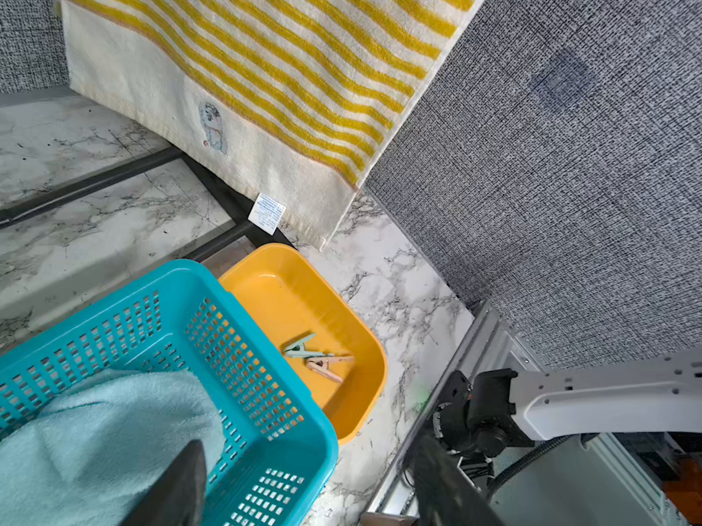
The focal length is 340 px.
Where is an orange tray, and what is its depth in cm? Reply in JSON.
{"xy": [293, 303], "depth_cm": 52.1}
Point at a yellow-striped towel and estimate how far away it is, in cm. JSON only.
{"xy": [272, 55], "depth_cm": 29.8}
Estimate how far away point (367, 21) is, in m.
0.25
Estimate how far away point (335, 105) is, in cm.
30.4
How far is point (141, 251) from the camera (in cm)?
45.6
